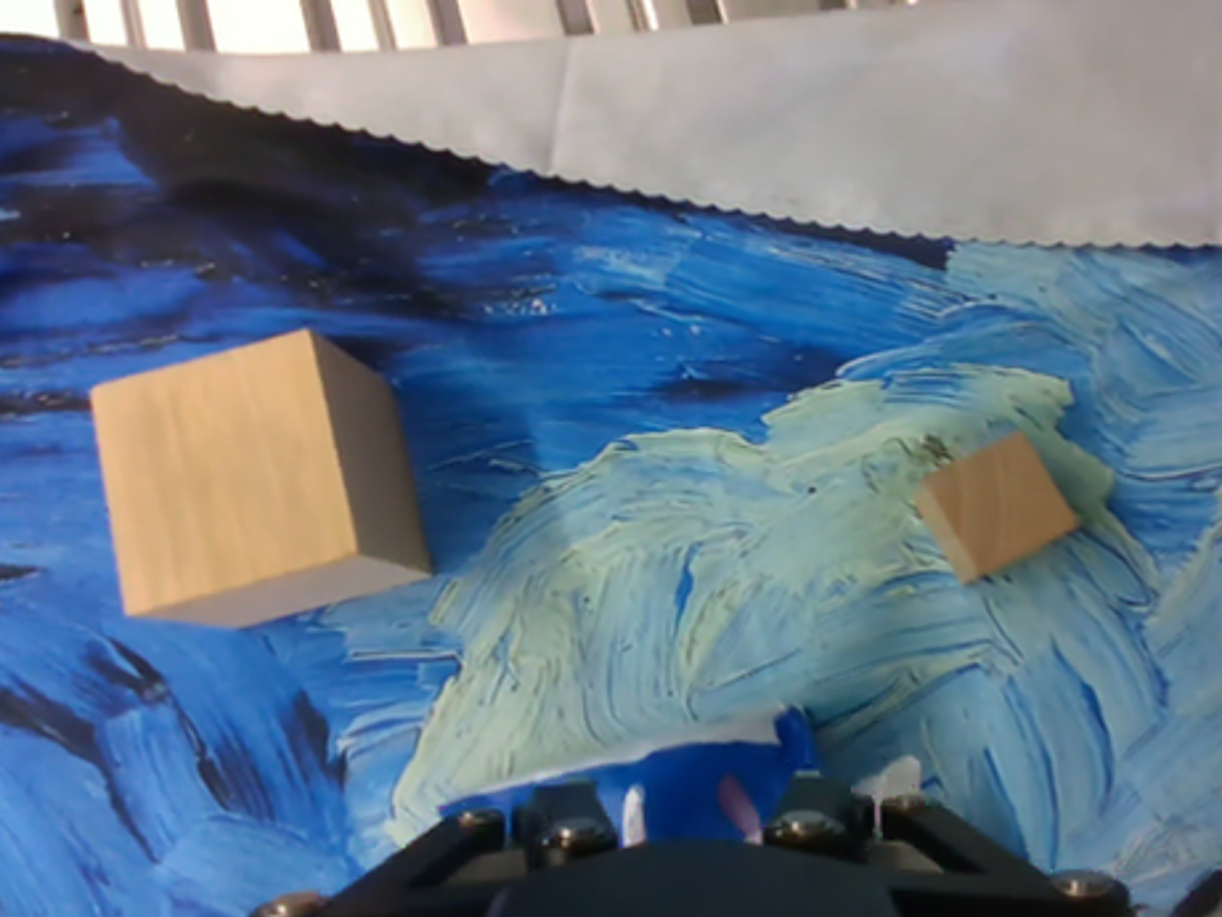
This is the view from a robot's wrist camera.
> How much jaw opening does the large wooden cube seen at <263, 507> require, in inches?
3.0 in.
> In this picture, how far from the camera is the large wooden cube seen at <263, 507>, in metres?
0.290 m.
